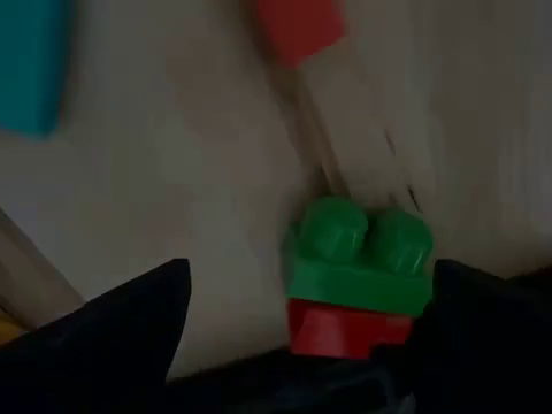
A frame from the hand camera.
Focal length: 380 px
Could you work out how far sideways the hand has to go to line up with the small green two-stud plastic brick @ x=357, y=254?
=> 2.2 centimeters to the right
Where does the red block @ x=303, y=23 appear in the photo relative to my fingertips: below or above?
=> above
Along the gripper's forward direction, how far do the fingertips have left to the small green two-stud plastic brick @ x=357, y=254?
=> 4.5 centimeters
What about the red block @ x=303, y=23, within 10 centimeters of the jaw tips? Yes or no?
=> yes
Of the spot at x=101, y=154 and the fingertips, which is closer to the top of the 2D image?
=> the spot at x=101, y=154
